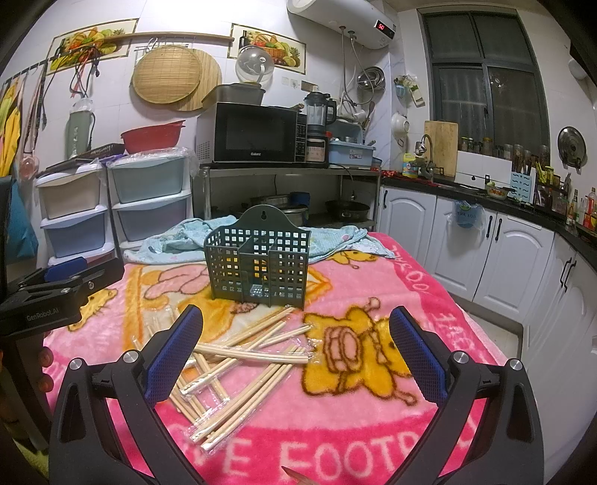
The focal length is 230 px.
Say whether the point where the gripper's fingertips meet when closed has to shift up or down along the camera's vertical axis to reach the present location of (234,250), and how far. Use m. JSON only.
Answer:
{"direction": "up", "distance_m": 0.027}

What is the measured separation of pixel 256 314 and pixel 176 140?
0.82 m

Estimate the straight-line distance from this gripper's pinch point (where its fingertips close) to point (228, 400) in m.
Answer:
0.17

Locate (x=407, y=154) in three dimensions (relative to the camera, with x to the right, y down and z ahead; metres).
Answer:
(0.973, -0.792, 1.726)

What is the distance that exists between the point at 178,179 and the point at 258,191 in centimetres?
61.6

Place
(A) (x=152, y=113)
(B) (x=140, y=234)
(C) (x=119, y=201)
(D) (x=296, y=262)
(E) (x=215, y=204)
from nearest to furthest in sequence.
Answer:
(D) (x=296, y=262)
(C) (x=119, y=201)
(B) (x=140, y=234)
(A) (x=152, y=113)
(E) (x=215, y=204)

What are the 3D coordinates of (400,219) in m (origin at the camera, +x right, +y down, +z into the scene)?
(0.706, -0.168, 1.431)

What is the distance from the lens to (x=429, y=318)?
0.35m

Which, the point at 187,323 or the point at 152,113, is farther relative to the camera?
the point at 152,113

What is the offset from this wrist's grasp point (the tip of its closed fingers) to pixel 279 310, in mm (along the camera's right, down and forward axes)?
(-30, 75, 246)

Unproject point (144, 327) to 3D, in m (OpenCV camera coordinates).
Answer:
(-0.249, 0.135, 0.298)

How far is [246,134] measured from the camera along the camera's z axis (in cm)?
85.8

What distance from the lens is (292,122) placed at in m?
0.95

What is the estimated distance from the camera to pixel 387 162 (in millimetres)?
1667

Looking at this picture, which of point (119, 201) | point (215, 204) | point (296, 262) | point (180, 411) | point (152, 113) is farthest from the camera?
point (215, 204)

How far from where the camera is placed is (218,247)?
36.0 centimetres

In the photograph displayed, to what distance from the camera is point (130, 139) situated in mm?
645

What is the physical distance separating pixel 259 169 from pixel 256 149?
0.09 metres

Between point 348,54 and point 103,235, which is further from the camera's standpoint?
point 348,54

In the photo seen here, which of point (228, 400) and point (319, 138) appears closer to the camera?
point (228, 400)

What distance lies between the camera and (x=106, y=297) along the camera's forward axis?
0.35 metres

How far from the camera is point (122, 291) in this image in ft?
1.24

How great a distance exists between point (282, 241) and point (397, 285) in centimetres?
26.8

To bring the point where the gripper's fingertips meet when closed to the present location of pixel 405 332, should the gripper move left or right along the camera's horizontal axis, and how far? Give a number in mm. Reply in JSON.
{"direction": "right", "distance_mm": 48}

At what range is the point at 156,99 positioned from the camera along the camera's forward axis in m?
0.80

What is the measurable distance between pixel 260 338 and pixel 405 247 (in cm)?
139.9

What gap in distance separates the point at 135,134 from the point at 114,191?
0.23 meters
